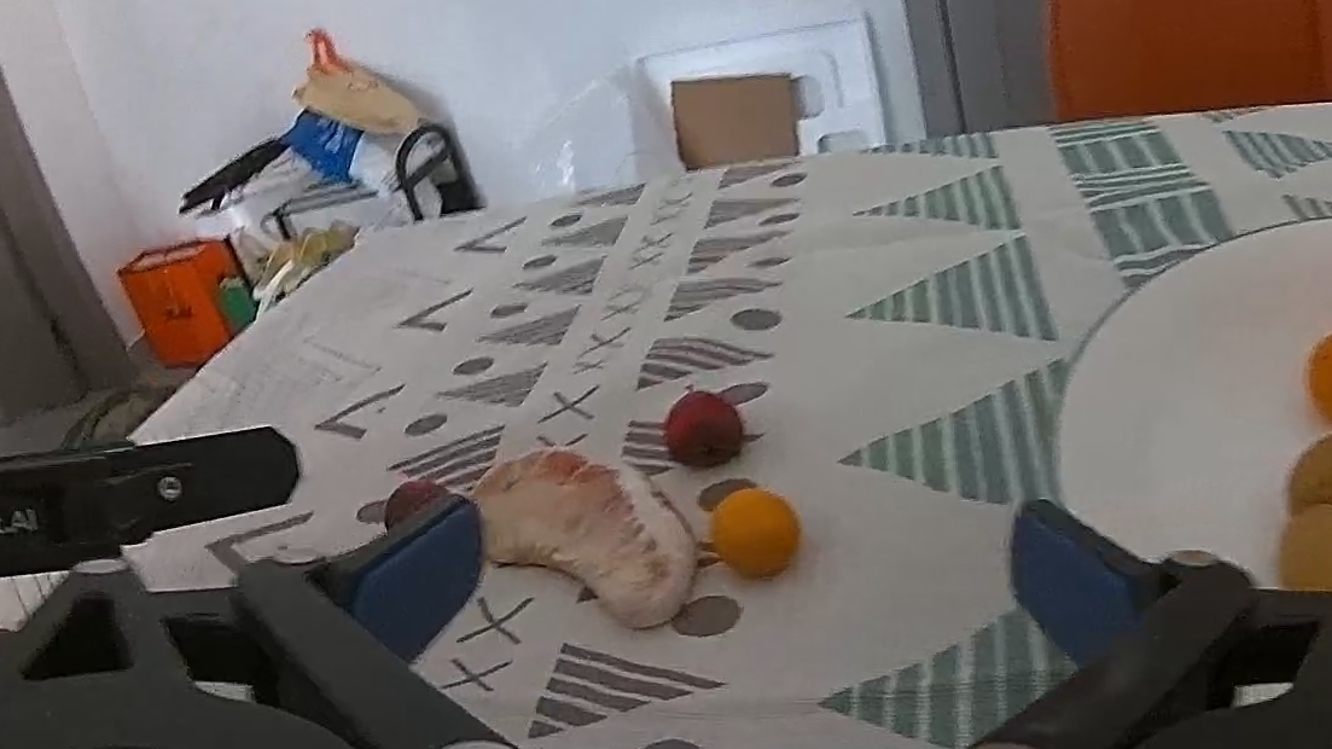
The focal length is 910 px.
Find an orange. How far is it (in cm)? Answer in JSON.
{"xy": [754, 526], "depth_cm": 22.9}
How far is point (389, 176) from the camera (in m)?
1.707
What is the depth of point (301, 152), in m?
1.726
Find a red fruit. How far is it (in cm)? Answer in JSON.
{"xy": [701, 433], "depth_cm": 27.1}
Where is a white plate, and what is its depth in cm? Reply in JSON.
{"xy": [1190, 417], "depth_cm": 21.6}
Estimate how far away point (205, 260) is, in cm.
201.8
